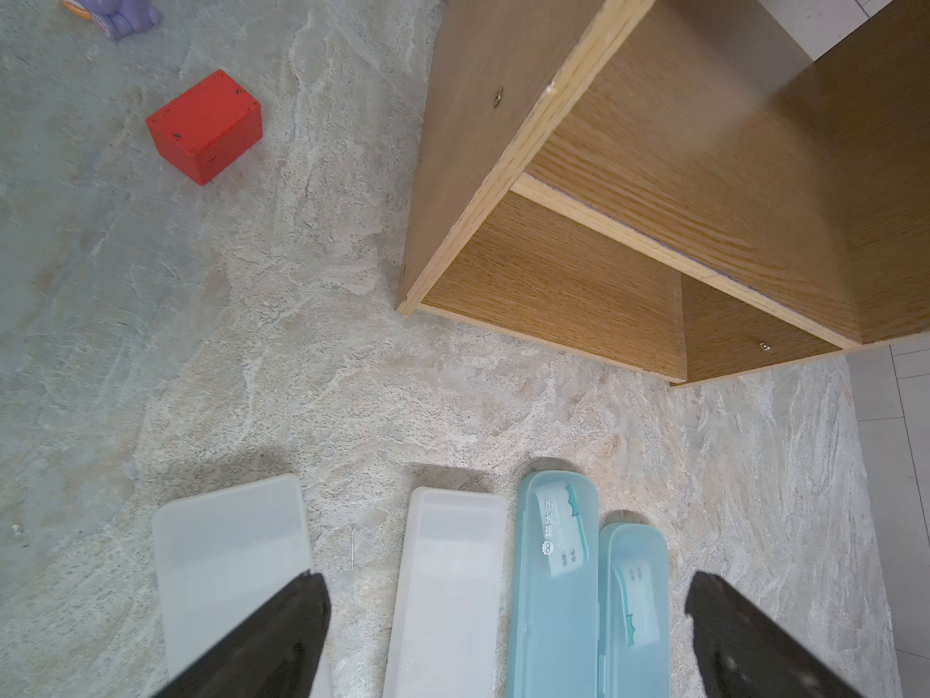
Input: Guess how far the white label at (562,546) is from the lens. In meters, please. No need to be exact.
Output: Around 0.31 meters
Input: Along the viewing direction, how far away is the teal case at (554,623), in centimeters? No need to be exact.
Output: Around 30 centimeters
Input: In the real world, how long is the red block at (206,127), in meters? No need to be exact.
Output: Around 0.06 meters
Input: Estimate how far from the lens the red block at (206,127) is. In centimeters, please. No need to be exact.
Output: Around 23 centimeters
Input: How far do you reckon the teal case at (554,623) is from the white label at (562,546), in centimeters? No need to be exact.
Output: Around 5 centimeters
